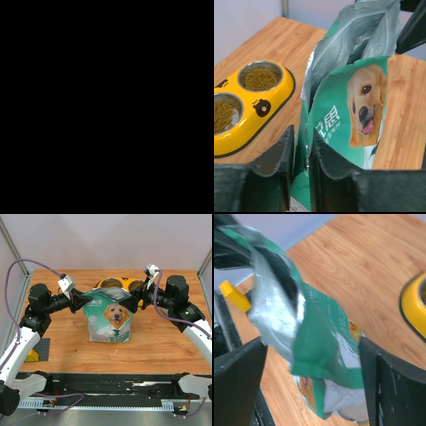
Input: Estimate the distance between the fingertips and the yellow feeder at (231, 141).
Output: About 371mm straight-line.
